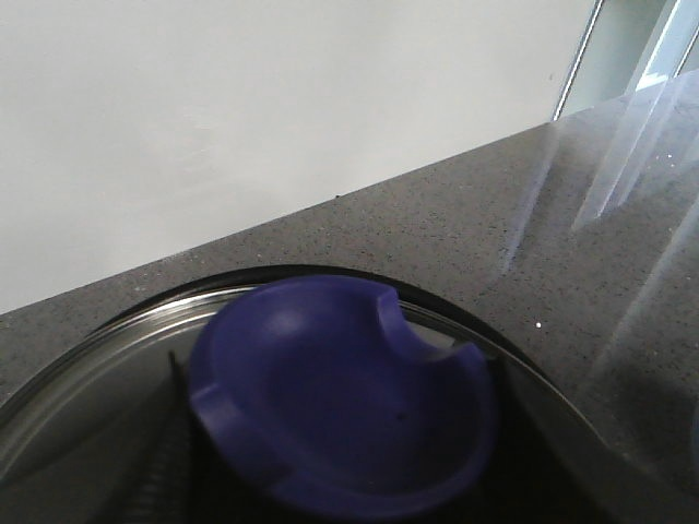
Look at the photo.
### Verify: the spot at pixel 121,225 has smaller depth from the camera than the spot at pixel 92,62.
no

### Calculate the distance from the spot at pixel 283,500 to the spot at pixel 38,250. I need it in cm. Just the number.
32.2

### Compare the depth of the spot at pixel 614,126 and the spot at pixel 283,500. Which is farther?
spot at pixel 614,126

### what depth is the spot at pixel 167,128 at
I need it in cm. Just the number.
35.2

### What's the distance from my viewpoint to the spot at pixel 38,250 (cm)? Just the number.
34.3

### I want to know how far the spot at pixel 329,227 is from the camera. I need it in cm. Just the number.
46.1

